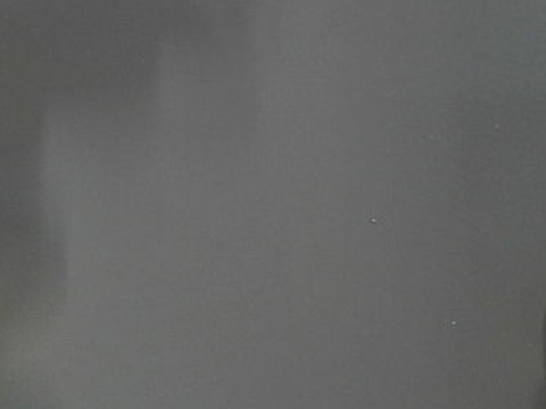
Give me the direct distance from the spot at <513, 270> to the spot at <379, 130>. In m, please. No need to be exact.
0.11 meters
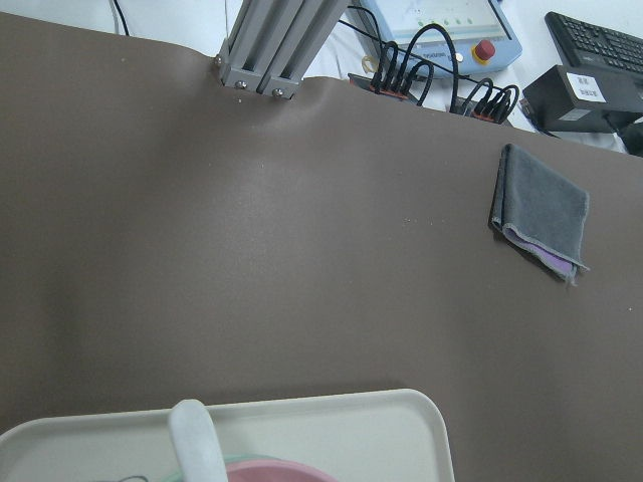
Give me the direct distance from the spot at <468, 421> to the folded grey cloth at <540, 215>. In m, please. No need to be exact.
0.25 meters
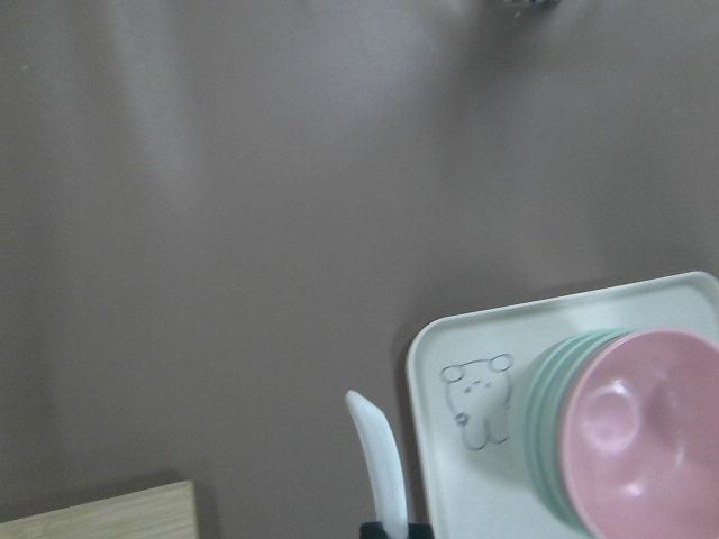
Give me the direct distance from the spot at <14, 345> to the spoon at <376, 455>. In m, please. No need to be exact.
0.26 meters
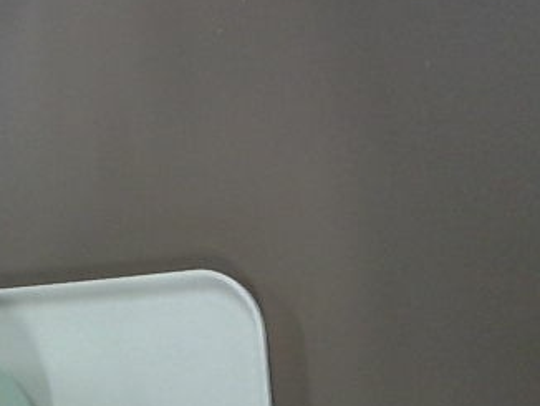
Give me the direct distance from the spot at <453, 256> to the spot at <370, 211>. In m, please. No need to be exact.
0.04 meters
